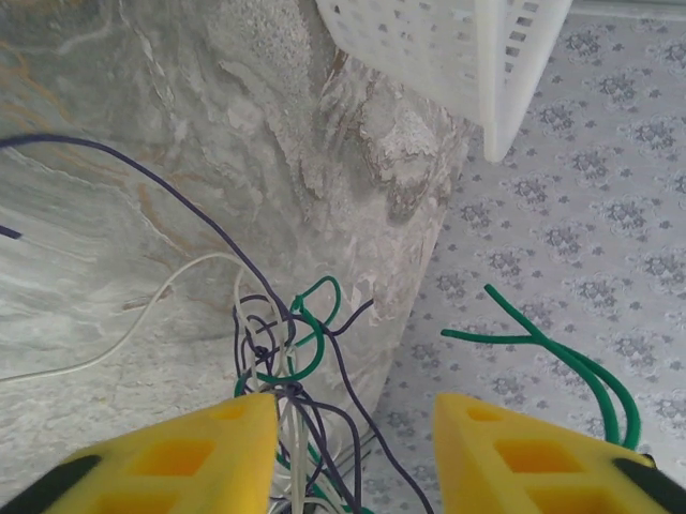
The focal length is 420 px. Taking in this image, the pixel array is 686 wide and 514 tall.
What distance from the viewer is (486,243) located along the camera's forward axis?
646 mm

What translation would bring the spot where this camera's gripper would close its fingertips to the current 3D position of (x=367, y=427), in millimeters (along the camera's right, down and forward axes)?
(26, 211, 512)

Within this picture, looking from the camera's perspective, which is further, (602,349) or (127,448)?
(602,349)

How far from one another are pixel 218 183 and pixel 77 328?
82 millimetres

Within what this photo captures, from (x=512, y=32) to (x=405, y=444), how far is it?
1.945ft

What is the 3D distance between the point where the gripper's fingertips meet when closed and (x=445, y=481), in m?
0.023

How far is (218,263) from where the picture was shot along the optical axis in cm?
21.0

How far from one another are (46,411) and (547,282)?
1.988 feet

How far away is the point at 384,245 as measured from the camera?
41.6 cm

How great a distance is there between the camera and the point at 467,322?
2.112 ft

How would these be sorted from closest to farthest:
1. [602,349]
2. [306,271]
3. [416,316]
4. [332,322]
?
[306,271] < [332,322] < [602,349] < [416,316]

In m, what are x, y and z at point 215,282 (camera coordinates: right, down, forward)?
(-0.067, 0.012, 0.213)

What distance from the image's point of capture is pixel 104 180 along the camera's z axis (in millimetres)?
144

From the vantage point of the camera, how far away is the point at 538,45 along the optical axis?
0.803 ft

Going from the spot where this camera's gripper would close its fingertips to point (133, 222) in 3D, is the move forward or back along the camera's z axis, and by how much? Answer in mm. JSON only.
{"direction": "forward", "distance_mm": 67}

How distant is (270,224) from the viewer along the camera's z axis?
0.783 feet

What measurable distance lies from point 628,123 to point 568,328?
0.302 meters

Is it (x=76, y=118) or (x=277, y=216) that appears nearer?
(x=76, y=118)

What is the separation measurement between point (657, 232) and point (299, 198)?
543 mm

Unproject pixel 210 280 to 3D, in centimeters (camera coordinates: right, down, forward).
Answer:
(-6.8, 1.1, 20.9)

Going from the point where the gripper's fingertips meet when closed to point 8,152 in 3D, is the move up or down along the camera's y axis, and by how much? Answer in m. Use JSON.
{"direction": "up", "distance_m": 0.065}

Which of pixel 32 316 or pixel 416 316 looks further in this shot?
pixel 416 316

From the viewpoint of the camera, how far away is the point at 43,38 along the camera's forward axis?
0.380 ft

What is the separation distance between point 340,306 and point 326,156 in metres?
0.147

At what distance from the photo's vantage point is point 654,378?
1.796 feet

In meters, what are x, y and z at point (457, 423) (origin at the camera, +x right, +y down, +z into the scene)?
(0.019, 0.030, 0.075)

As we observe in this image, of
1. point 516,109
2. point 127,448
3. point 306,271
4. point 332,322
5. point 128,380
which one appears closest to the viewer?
point 127,448
